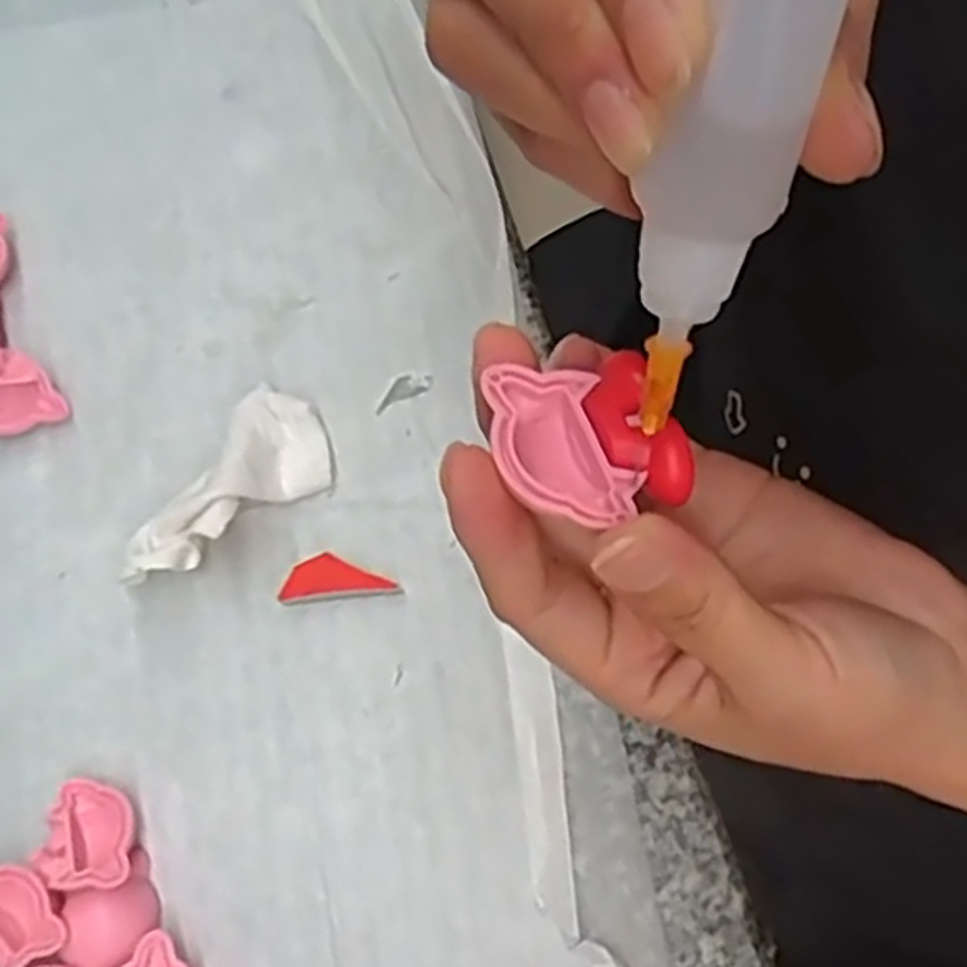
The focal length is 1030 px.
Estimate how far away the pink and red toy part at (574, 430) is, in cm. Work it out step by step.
Edge pixels: (488, 443), (690, 444)
Real size ≈ 3.7 cm
Size in the image = sqrt((690 - 488)^2 + (444 - 443)^2) = 202 px
Depth = focal length * real size / size in the image = 1030 * 3.7 / 202 = 18.9 cm
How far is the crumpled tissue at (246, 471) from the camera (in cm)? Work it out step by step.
Edge pixels: (122, 574), (331, 450)
Real size ≈ 8.2 cm
Size in the image = sqrt((331 - 122)^2 + (574 - 450)^2) = 243 px
Depth = focal length * real size / size in the image = 1030 * 8.2 / 243 = 34.8 cm
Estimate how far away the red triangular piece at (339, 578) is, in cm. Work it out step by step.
Edge pixels: (276, 596), (400, 586)
Real size ≈ 4.2 cm
Size in the image = sqrt((400 - 276)^2 + (596 - 586)^2) = 124 px
Depth = focal length * real size / size in the image = 1030 * 4.2 / 124 = 34.9 cm
